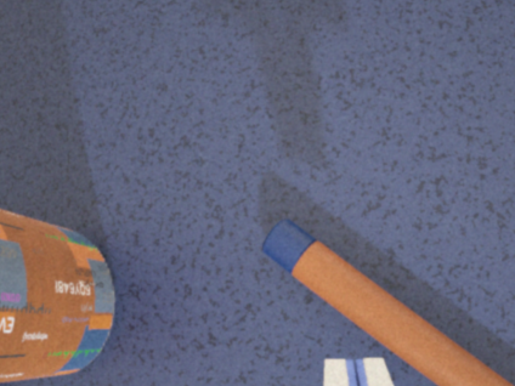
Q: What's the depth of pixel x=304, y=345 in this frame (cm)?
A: 17.3 centimetres
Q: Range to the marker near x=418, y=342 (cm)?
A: 14.8 centimetres
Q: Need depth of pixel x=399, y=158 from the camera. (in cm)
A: 18.1 centimetres
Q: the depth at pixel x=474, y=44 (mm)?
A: 184 millimetres
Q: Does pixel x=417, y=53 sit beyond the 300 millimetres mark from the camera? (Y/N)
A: N
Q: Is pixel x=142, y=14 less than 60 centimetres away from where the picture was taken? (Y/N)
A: Y
